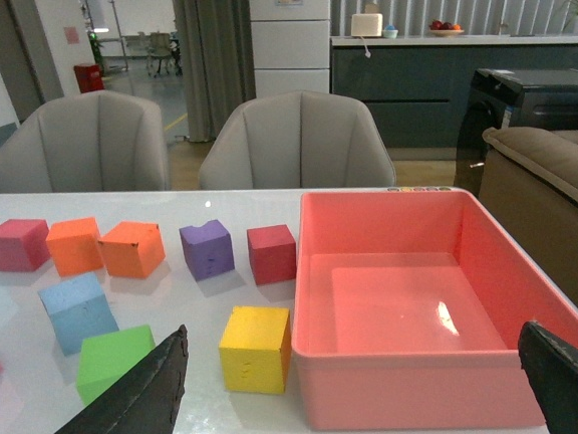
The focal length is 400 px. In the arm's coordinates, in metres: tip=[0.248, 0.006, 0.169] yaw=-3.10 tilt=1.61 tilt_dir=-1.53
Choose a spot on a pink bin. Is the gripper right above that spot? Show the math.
Pink bin: at (415, 395)
Going straight down, the gripper lands: below the picture
Gap right in the picture ≈ 0.079 m
Gap up in the picture ≈ 0.161 m
Picture right, in the arm's axes = (cos(yaw), sin(yaw)) = (cos(-3.10), sin(-3.10)) = (-0.999, -0.042)
Picture up, in the arm's axes = (-sin(yaw), cos(yaw)) = (0.042, -0.999)
Move = gap right × picture right + gap up × picture up = 0.079 × (-0.999, -0.042) + 0.161 × (0.042, -0.999) = (-0.072, -0.164) m
New position = tip + move = (0.248, 0.006) + (-0.072, -0.164) = (0.176, -0.158) m
Distance to move = √((-0.072)² + (-0.164)²) = 0.179 m
Lined up (within 0.02 m)? 0.179 ≥ 0.02, so no
